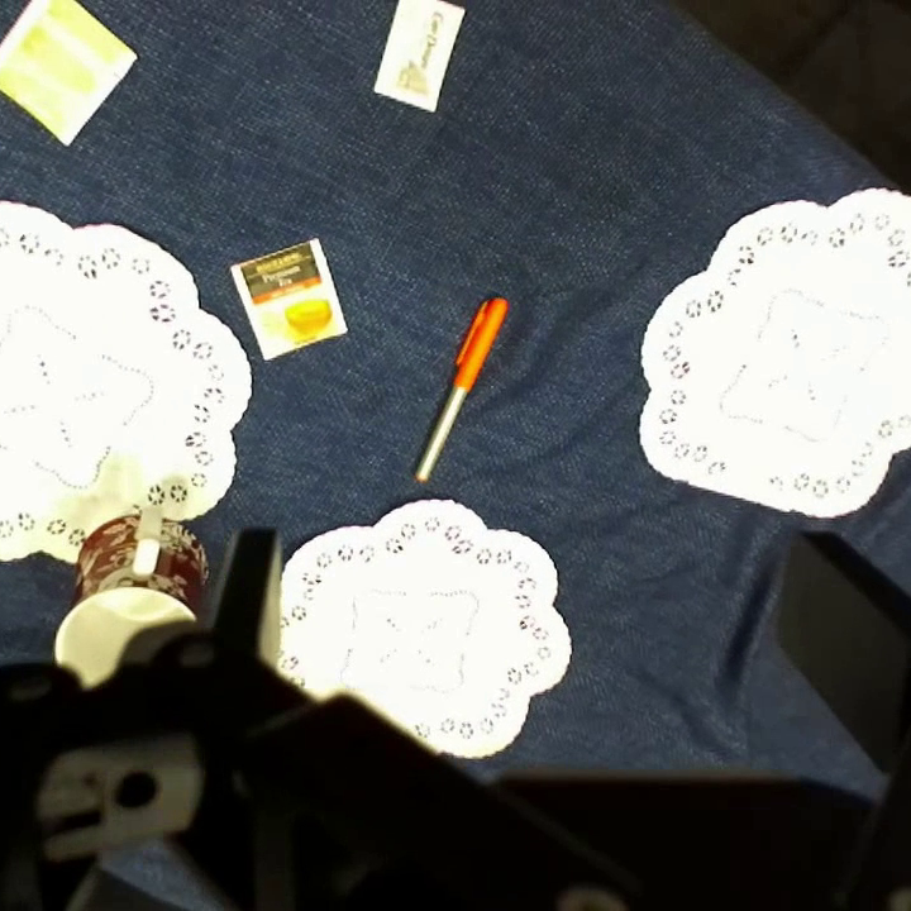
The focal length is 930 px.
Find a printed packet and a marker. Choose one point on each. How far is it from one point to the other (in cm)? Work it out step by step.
Printed packet: at (290, 300), depth ≈ 58.7 cm
Marker: at (458, 392), depth ≈ 63.0 cm
Gap across the image ≈ 12.4 cm
Depth gap = 63.0 − 58.7 = 4.3 cm
Total distance = √(gap across the image² + depth gap²) = √(12.4² + 4.3²) = 13.1 cm
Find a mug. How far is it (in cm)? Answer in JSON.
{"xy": [128, 594], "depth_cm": 56.5}
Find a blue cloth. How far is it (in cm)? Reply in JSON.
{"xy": [271, 141], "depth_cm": 54.6}
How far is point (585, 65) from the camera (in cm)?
55.5
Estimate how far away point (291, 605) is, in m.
0.678
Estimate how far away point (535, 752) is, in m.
0.788
